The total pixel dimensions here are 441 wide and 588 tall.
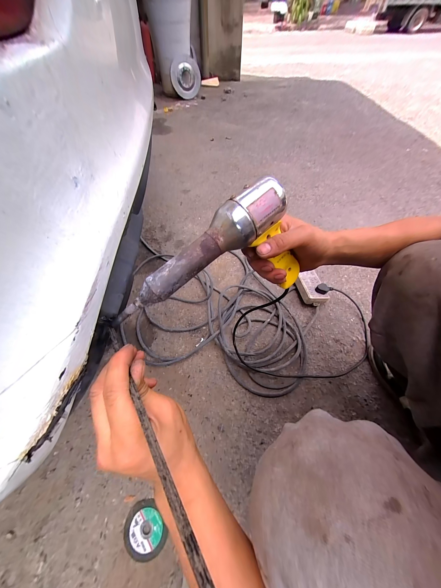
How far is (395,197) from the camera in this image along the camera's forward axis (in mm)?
928

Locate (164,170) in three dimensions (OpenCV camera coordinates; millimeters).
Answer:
(-311, -690, 1092)

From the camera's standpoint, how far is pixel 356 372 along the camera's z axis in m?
0.52

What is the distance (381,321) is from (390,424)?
0.33m

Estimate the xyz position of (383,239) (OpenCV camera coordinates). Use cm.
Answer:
(24.3, -8.1, 29.0)

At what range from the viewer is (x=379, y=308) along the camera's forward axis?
302 millimetres

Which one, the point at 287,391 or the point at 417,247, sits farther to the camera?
the point at 287,391

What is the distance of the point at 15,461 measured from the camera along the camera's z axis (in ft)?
0.49

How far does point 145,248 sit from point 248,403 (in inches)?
26.18

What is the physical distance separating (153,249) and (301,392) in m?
0.70

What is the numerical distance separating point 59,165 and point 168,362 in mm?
494

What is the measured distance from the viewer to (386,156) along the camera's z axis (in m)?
1.12

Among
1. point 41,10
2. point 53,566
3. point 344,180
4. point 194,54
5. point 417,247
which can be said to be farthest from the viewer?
point 194,54

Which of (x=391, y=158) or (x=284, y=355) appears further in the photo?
(x=391, y=158)

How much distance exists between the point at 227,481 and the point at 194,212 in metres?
0.93

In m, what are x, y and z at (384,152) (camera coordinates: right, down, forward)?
(0.971, -0.837, 1.152)

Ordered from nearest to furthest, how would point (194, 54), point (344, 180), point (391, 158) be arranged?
point (344, 180) < point (391, 158) < point (194, 54)

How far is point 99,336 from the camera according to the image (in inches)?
8.63

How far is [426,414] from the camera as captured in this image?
28.6cm

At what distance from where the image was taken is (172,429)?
0.566 ft

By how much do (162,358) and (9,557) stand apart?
442 mm

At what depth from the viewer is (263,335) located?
0.58m

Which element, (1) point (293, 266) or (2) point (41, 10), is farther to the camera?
(1) point (293, 266)
